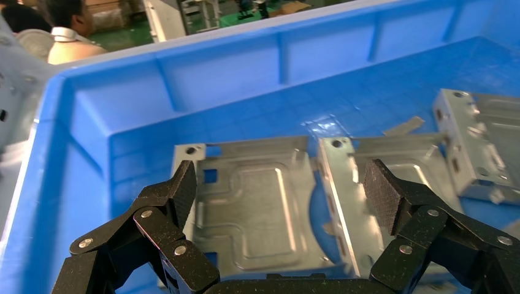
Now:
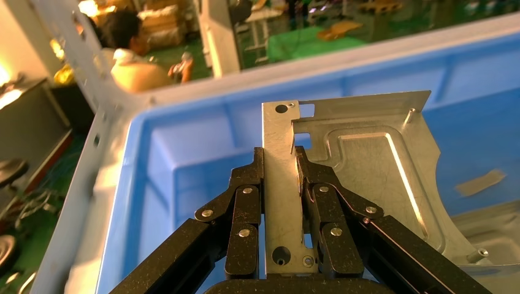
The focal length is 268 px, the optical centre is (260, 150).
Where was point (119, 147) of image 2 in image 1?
[33, 121]
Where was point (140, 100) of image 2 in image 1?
[58, 72]
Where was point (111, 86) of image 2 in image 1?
[19, 54]
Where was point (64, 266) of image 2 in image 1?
out of view
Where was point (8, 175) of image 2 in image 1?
out of view
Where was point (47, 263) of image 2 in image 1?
out of view
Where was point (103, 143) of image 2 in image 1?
[12, 119]
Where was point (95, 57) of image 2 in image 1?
out of view
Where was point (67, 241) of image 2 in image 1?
out of view
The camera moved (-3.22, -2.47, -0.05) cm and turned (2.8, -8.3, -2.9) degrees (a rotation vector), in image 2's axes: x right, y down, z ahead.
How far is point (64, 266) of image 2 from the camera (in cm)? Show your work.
In image 1: out of view, so can't triangulate
Estimated depth ≈ 23.1 cm
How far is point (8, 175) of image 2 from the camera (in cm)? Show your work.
In image 1: out of view, so can't triangulate
Estimated depth ≈ 221.3 cm
